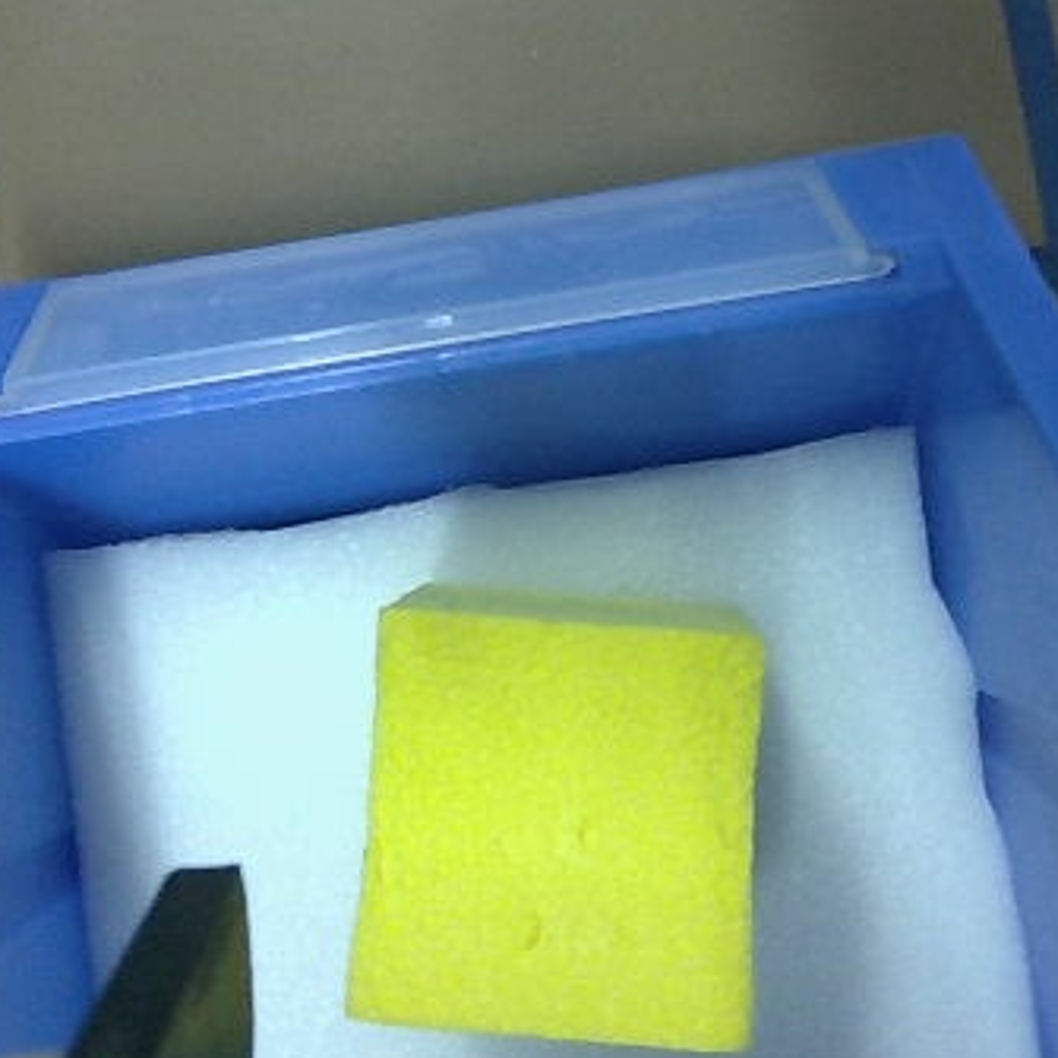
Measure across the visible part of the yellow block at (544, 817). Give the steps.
Physical size: about 5.7 cm
Opposite edges: (366, 803), (753, 834)
Apparent size = sqrt((753 - 366)^2 + (834 - 803)^2) = 388 px
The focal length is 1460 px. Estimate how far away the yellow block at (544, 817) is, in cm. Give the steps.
Depth = focal length * physical size / apparent size = 1460 * 5.7 / 388 = 21.4 cm
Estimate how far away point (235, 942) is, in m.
0.136
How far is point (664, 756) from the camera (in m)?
0.214
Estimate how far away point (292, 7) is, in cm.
32.8
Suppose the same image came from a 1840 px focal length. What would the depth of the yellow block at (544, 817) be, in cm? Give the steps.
Depth = focal length * physical size / apparent size = 1840 * 5.7 / 388 = 27.0 cm
